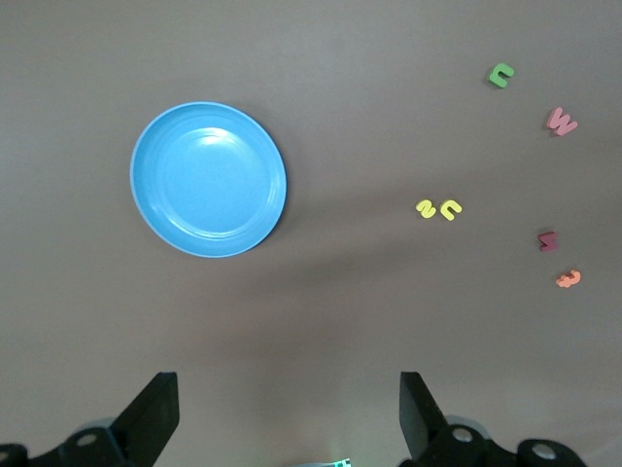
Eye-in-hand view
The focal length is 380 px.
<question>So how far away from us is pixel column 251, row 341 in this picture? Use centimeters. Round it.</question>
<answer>~57 cm</answer>
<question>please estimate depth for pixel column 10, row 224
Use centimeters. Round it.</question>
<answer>~52 cm</answer>
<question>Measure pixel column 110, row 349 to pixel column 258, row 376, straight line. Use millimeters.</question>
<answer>~229 mm</answer>
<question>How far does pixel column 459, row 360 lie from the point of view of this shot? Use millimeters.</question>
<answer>~571 mm</answer>
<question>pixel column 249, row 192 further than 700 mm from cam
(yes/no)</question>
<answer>No</answer>
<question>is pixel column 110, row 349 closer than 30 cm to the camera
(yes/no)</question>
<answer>No</answer>
